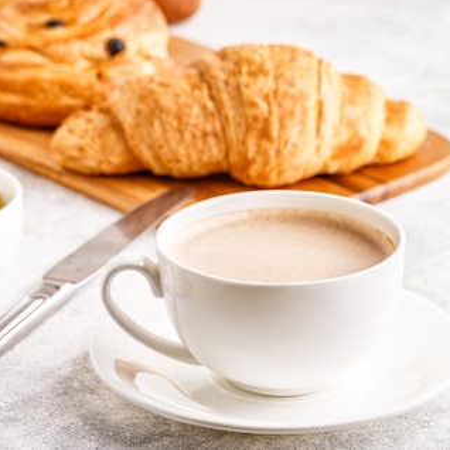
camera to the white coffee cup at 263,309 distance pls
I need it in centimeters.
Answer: 72.6
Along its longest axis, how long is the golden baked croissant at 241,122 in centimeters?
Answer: 18.2
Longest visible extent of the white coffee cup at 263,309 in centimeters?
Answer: 11.0
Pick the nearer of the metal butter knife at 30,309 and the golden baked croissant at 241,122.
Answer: metal butter knife
